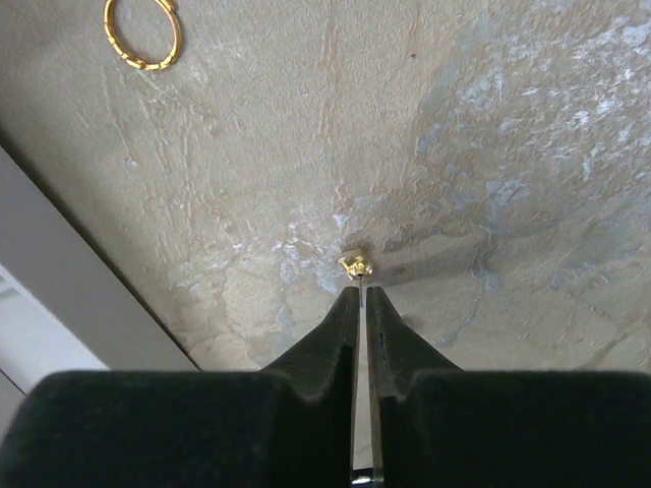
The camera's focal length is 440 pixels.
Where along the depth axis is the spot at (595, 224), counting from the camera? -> 12.8 cm
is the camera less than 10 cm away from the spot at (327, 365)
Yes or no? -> yes
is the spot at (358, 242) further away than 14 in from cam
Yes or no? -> no
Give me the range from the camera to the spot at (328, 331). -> 10.2 cm
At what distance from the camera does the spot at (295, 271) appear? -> 16.0 cm
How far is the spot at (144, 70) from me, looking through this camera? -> 12.9 cm
